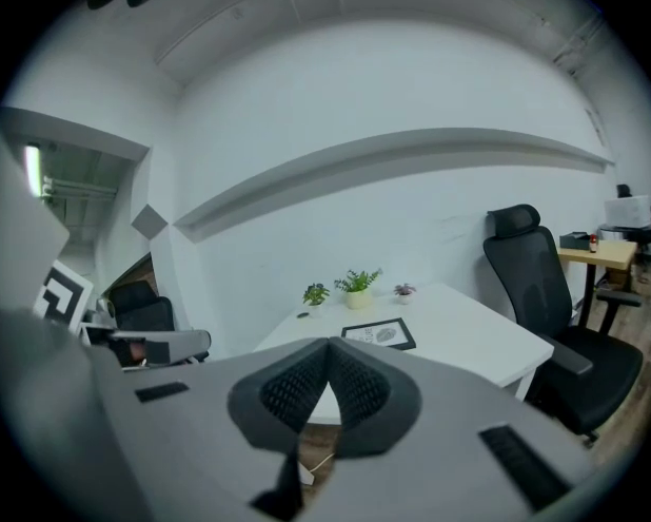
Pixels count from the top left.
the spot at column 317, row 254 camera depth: 82.8 centimetres
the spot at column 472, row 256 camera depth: 67.5 centimetres
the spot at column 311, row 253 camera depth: 83.3 centimetres
